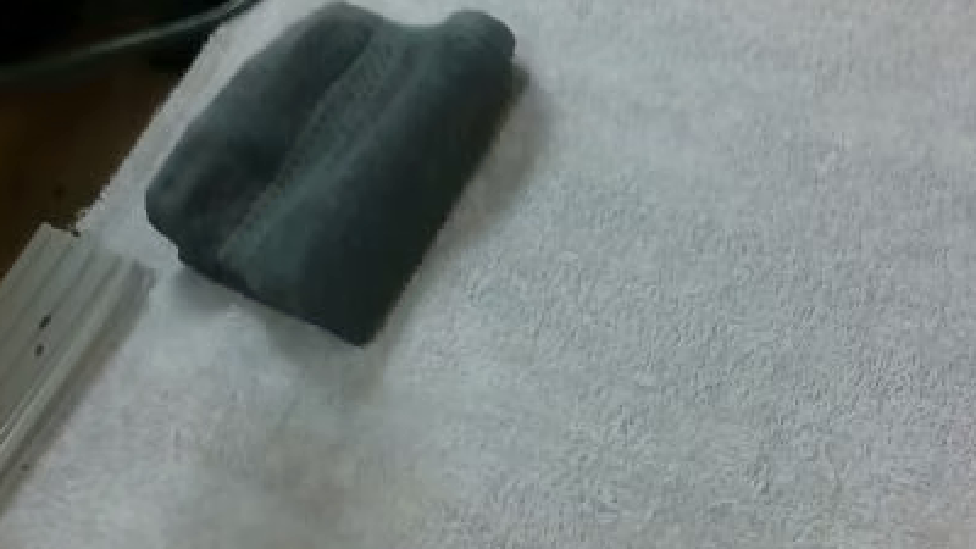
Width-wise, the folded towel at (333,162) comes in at 11.4 centimeters.
